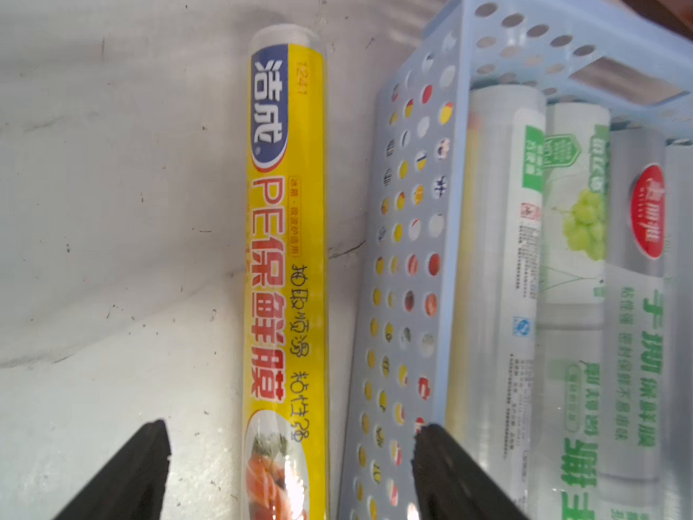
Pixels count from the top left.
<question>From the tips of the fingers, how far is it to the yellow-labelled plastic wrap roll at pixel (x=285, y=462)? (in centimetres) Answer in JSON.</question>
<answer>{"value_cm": 7.7}</answer>
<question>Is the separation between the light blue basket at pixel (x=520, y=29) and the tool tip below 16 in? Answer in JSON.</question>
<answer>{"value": true}</answer>
